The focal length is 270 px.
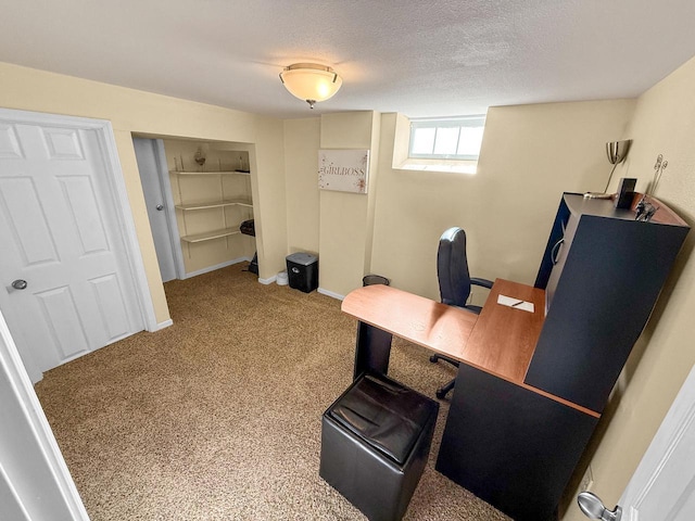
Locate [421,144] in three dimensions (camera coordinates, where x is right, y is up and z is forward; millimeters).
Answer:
(852, 1325, 3066)

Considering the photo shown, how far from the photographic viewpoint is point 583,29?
102 cm

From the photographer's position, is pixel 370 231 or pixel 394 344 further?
pixel 370 231

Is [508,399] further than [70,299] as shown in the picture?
No

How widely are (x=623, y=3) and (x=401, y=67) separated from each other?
0.90 metres

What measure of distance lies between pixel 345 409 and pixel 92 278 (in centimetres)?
252

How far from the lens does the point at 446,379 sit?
2.31 meters

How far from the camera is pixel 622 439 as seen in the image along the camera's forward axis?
100 centimetres

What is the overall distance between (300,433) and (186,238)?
3.21 m

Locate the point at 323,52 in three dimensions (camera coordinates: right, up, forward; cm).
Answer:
(-12, 103, 133)

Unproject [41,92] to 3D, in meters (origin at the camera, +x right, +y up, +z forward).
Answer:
(-2.05, 1.13, 1.80)

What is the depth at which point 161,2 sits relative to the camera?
0.95 metres

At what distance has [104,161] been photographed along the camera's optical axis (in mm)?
2217

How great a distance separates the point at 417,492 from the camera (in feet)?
4.97

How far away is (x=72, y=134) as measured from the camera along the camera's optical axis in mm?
2064

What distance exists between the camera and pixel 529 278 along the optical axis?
2.52 m

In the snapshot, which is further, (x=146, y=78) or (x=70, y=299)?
(x=70, y=299)

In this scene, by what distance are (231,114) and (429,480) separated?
3.65 m

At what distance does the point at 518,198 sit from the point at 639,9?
5.41 feet

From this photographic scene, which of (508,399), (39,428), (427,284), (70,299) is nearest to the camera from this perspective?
(39,428)

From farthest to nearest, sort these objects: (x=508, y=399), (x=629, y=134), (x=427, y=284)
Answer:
(x=427, y=284)
(x=629, y=134)
(x=508, y=399)

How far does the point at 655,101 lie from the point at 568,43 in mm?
921

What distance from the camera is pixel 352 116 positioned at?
112 inches
